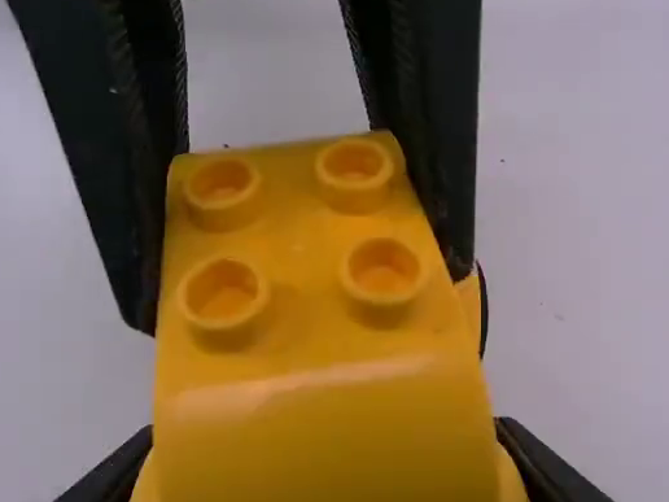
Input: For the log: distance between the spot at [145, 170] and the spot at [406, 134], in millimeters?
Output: 33 millimeters
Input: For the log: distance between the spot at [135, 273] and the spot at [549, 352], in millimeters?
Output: 103 millimeters
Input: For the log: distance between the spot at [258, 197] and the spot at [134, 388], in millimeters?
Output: 73 millimeters
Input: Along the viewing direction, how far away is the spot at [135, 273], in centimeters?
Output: 6.2 centimeters
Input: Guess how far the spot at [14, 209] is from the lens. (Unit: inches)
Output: 6.2 inches
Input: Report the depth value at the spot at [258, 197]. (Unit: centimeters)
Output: 6.6 centimeters
